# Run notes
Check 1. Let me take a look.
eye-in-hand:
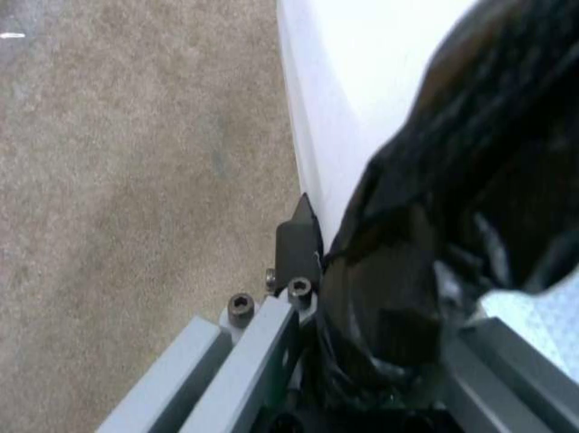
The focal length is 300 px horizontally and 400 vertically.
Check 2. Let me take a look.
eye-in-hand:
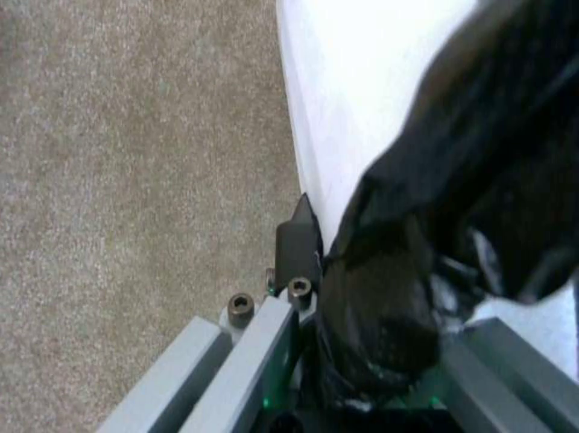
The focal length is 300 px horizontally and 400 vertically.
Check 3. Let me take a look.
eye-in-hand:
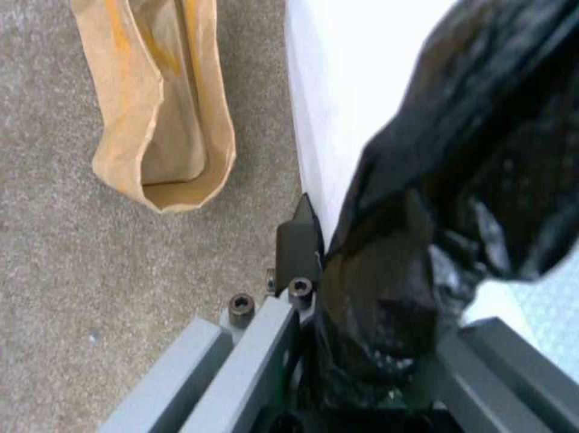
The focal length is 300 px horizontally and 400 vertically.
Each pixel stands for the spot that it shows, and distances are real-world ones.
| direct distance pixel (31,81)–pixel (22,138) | 0.034 m. |
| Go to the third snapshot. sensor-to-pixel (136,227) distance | 0.254 m. |
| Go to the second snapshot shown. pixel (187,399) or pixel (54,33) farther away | Pixel (54,33). |
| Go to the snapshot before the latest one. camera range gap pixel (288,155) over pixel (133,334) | 0.077 m. |
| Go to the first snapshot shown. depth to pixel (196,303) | 0.343 m. |
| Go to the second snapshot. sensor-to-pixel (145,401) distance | 0.061 m. |
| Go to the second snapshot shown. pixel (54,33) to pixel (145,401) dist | 0.267 m. |
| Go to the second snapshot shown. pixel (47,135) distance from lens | 0.229 m. |
